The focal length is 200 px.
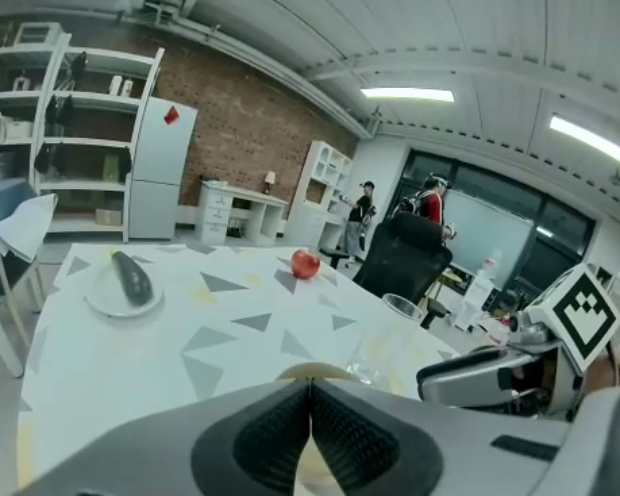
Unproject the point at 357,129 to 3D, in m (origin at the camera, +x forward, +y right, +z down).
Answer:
(3.518, 0.853, -2.192)

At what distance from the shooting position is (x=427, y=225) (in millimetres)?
1115

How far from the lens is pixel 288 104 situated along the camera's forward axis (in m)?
2.969

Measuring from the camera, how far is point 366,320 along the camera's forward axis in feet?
1.426

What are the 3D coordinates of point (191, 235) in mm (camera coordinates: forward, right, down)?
(2528, -1586, -197)

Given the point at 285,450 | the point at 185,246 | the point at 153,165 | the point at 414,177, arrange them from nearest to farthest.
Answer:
the point at 285,450
the point at 185,246
the point at 153,165
the point at 414,177

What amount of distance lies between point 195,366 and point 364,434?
216mm

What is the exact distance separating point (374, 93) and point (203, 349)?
10.157ft

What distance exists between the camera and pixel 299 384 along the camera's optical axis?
0.083m

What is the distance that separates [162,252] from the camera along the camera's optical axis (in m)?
0.419

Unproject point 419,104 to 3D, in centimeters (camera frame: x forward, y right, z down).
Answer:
(263.0, 162.1, -220.8)

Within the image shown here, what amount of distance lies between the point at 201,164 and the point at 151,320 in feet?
9.575

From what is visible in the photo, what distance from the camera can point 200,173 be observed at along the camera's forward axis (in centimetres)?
258.7

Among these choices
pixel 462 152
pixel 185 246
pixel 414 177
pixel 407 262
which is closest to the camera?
pixel 185 246

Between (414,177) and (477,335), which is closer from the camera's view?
(477,335)

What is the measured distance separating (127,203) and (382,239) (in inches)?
92.38

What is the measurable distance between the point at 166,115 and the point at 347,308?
2.416 metres

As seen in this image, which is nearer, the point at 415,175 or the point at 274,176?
the point at 274,176

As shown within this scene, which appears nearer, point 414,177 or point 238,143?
point 238,143

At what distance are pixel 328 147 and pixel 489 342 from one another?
3.965 metres

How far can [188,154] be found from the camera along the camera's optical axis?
2393 mm

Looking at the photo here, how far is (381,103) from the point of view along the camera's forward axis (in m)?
3.045

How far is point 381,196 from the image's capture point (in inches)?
149.79
